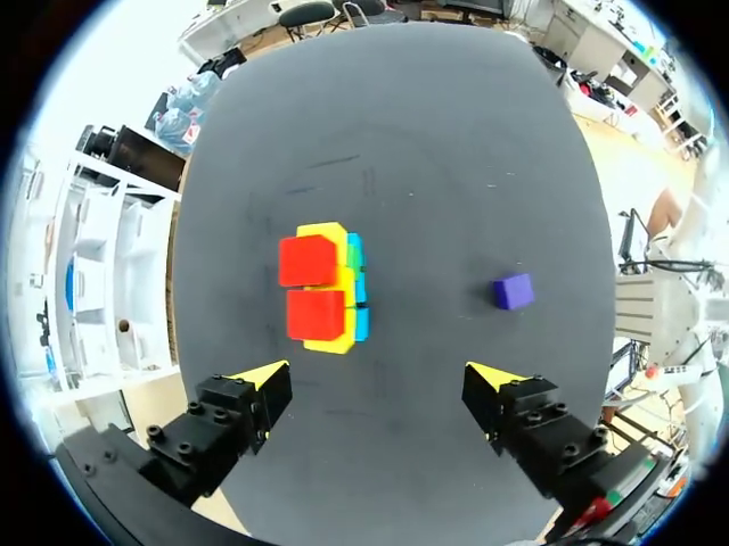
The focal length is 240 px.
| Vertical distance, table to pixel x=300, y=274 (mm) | 119 |
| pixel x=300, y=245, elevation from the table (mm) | 119 |
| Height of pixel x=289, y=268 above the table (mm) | 119 |
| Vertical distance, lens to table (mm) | 249 |
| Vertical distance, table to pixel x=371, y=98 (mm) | 0 |
